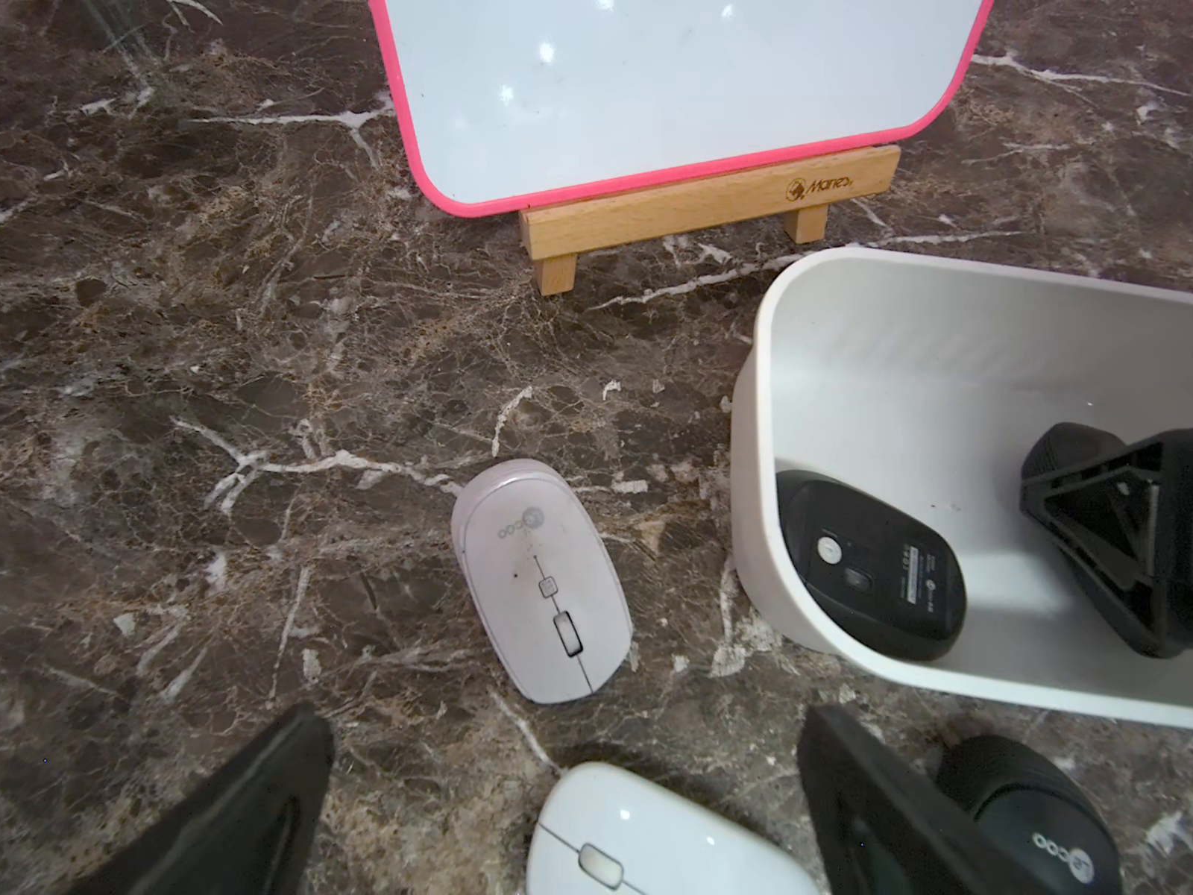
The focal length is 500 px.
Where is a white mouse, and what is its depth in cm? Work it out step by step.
Pixel: (533, 557)
Opposite edges: (476, 607), (607, 553)
Apparent size = sqrt((607 - 476)^2 + (607 - 553)^2) = 142 px
Physical size: about 5.6 cm
Depth = focal length * physical size / apparent size = 500 * 5.6 / 142 = 19.7 cm
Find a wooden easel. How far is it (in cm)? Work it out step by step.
Pixel: (797, 188)
Opposite edges: (528, 254), (887, 188)
Apparent size = sqrt((887 - 528)^2 + (254 - 188)^2) = 365 px
Physical size: about 18.6 cm
Depth = focal length * physical size / apparent size = 500 * 18.6 / 365 = 25.5 cm
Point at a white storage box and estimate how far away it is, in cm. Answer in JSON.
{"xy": [916, 365], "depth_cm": 26.3}
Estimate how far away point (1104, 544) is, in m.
0.203
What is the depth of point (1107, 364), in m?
0.248
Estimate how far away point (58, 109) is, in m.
0.313
